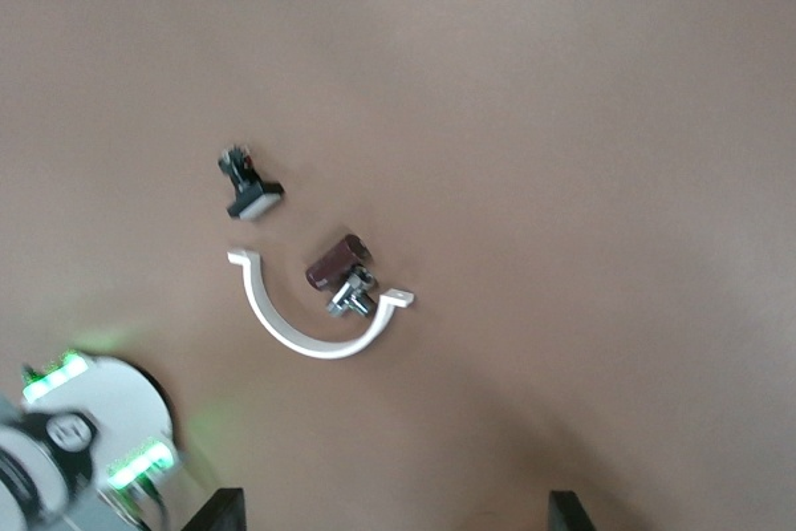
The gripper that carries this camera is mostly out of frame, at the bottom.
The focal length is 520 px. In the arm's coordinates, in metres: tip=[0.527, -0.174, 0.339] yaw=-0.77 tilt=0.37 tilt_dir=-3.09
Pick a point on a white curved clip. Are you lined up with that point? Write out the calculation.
White curved clip: pixel (308, 345)
Going straight down, the gripper lands at: (511, 264)
Error right in the image ≈ -0.214 m
Error up in the image ≈ -0.097 m
Image right, in the arm's axes = (cos(yaw), sin(yaw)) = (cos(-0.77), sin(-0.77)) = (0.718, -0.696)
Image up, in the arm's axes = (-sin(yaw), cos(yaw)) = (0.696, 0.718)
Move = error right × image right + error up × image up = -0.214 × (0.718, -0.696) + (-0.097) × (0.696, 0.718) = (-0.221, 0.079) m
Target = tip + move = (0.527, -0.174) + (-0.221, 0.079) = (0.306, -0.095) m
Length of the move = √((-0.221)² + 0.079²) = 0.235 m
Lined up (within 0.02 m)? 0.235 ≥ 0.02, so no
